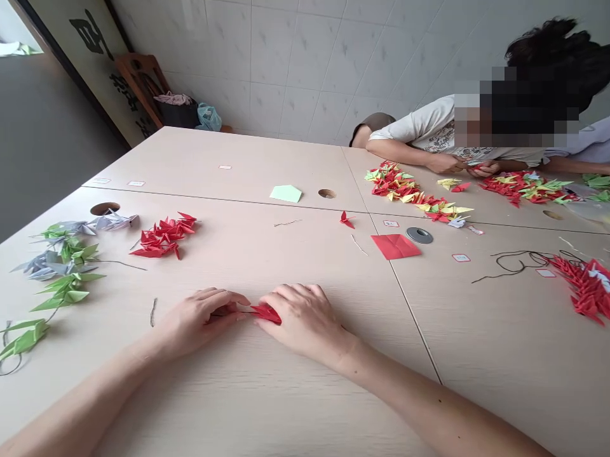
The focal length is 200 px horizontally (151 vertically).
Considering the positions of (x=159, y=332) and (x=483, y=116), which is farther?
(x=483, y=116)

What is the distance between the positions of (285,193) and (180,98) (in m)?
1.392

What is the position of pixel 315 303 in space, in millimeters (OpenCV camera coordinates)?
(13, 132, 267)

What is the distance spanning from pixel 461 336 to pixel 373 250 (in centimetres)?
22.2

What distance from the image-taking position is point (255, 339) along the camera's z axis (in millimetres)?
275

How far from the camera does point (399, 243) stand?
49.1 centimetres

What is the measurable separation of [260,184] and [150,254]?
35.3 centimetres

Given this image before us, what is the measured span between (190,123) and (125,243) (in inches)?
58.24

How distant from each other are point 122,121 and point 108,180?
44.48 inches

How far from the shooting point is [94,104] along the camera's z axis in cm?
90.4

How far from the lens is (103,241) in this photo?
0.337 metres

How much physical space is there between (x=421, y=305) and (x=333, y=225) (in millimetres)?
256

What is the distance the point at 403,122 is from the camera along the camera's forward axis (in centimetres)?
81.3

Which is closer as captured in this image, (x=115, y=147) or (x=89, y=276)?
(x=89, y=276)

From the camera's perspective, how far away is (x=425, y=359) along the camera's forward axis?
31.9cm

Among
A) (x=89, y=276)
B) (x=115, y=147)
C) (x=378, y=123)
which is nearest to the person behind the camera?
(x=89, y=276)

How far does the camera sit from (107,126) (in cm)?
99.9

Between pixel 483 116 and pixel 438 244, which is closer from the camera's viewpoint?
pixel 438 244

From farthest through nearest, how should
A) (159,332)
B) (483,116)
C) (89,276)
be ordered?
(483,116)
(89,276)
(159,332)

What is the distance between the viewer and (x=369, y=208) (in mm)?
580

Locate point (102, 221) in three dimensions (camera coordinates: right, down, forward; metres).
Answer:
(-0.404, -0.020, 0.347)

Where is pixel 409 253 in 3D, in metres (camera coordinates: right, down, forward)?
(0.225, 0.072, 0.476)

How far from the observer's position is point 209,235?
15.44 inches
